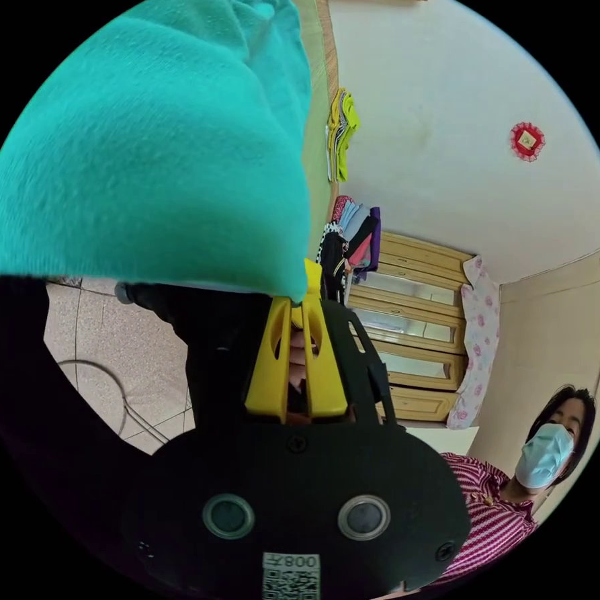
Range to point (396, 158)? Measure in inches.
33.0 inches

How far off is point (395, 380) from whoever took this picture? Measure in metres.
1.386 metres

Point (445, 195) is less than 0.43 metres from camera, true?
no

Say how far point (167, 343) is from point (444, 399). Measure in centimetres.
212.3 centimetres

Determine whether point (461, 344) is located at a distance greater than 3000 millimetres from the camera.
no

